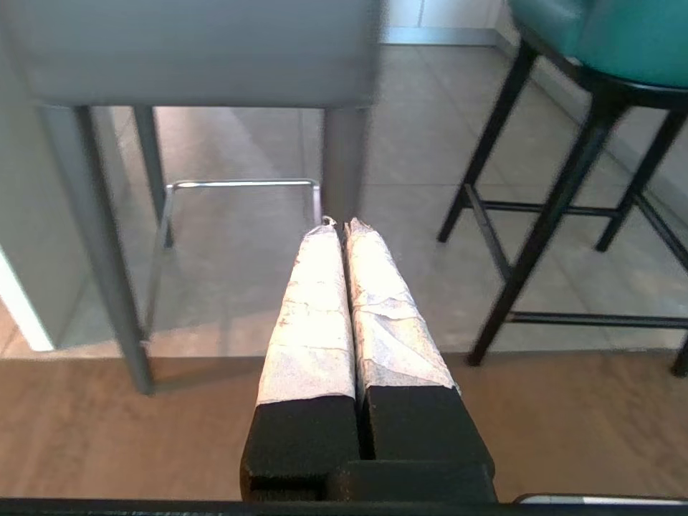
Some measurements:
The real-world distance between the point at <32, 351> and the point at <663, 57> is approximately 1053 millimetres.
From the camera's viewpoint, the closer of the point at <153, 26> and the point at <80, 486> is the point at <153, 26>.
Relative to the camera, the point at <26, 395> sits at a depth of 748 millimetres.
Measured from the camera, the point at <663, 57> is 537 millimetres away.
